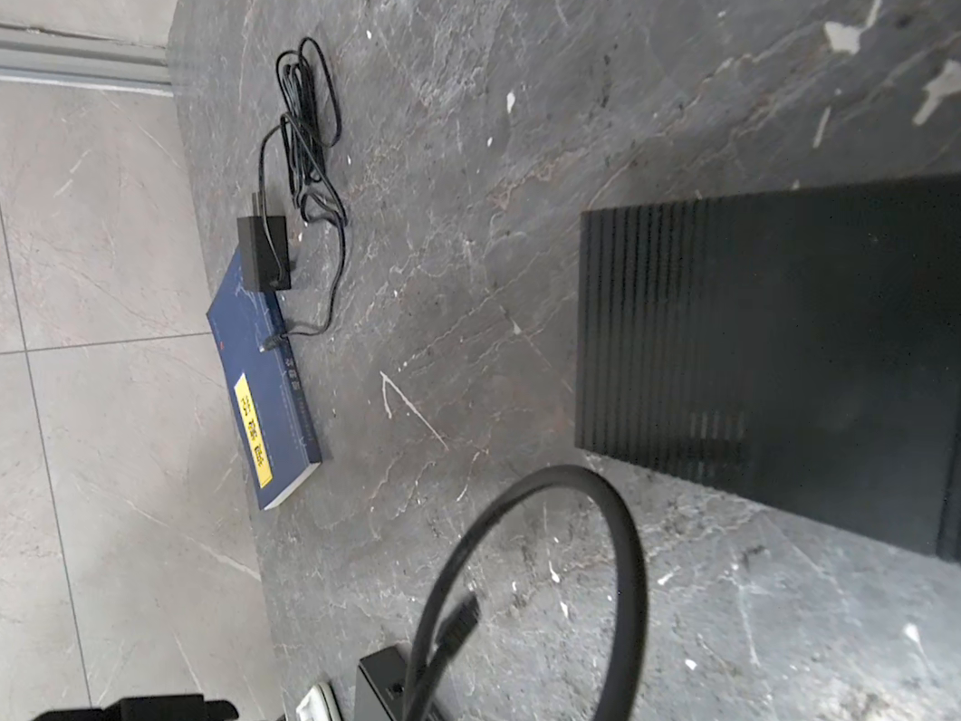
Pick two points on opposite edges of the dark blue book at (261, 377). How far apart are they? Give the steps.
Actual size ~ 19.0 cm
Edge pixels: (229, 264), (293, 491)
Size in the image = sqrt((293 - 229)**2 + (491 - 264)**2) = 236 px
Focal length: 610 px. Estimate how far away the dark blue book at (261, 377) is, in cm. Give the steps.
Distance = focal length * actual size / size in the image = 610 * 19.0 / 236 = 49.1 cm
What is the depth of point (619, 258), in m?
0.163
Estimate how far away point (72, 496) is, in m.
0.644
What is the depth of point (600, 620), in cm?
22.8
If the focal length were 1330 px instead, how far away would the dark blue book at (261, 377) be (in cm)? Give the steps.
Distance = focal length * actual size / size in the image = 1330 * 19.0 / 236 = 107.1 cm
